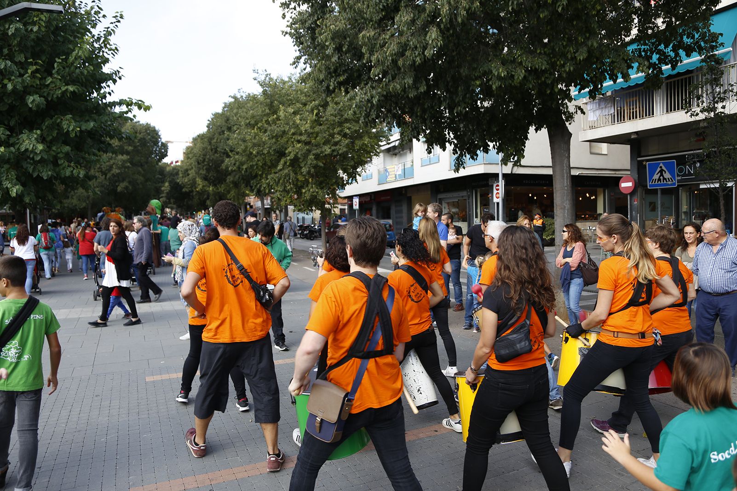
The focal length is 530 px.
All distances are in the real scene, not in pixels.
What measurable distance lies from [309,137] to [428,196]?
15.1 metres

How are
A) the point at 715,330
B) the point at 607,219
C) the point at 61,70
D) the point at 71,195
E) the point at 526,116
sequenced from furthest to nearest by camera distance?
the point at 71,195, the point at 61,70, the point at 526,116, the point at 715,330, the point at 607,219

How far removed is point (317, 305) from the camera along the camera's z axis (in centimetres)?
258

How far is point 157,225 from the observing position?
18.9m

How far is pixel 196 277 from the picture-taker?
3697mm

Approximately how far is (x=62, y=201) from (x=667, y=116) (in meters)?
33.7

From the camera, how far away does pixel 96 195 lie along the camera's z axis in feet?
55.7

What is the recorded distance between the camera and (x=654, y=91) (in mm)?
15461

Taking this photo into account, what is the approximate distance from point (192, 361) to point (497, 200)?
63.3ft

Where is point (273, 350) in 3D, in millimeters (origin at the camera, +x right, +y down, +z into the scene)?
(-1328, 1463, 7395)

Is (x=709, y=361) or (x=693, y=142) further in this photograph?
(x=693, y=142)

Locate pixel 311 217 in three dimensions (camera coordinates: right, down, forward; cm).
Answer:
(-603, -295, 5612)

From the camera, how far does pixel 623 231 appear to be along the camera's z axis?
3.67m

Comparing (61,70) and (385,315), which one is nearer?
(385,315)

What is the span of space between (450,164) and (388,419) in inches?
1051

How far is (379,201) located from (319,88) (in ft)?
96.5

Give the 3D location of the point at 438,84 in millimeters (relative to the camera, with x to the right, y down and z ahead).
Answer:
(1201, -2753, 9055)

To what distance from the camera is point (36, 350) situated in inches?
135

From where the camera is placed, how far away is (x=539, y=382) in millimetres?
2945

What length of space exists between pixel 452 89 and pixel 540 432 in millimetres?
7145

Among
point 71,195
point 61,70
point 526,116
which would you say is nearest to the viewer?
point 526,116

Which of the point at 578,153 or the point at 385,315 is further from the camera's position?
the point at 578,153

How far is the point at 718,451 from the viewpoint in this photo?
184 cm
